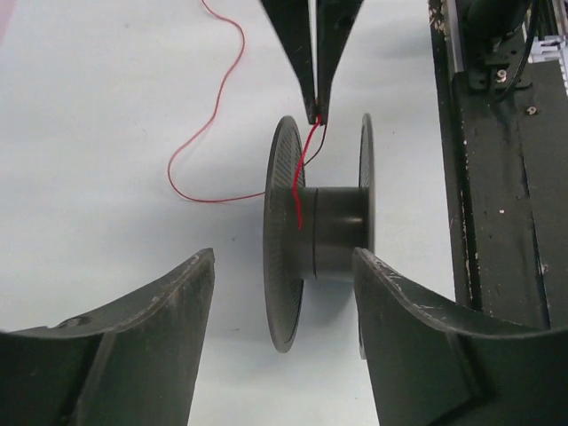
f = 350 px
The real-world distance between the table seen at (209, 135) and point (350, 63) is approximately 215 mm.
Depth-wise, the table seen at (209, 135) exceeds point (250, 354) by 92 mm.
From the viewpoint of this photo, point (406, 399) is 85 mm away.
